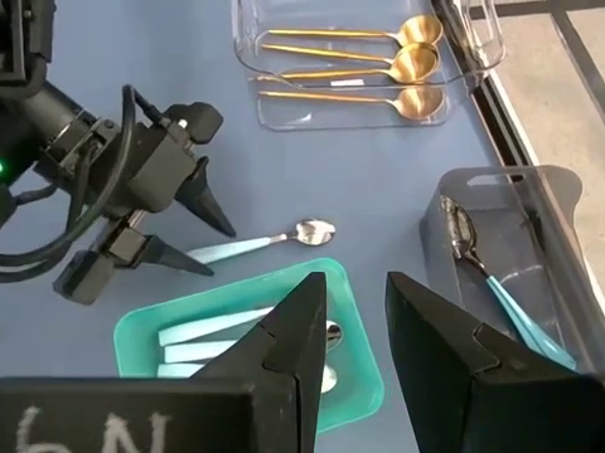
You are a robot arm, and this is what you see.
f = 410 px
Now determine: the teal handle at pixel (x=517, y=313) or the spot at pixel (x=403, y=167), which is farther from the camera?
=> spot at pixel (x=403, y=167)
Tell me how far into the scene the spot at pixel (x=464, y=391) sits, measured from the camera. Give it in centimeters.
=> 6.3
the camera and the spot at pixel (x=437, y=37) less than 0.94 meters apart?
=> yep
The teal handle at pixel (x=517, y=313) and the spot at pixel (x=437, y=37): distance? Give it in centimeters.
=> 33.0
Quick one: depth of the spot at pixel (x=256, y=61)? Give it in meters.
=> 0.488
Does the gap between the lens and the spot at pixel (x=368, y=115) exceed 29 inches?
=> nope
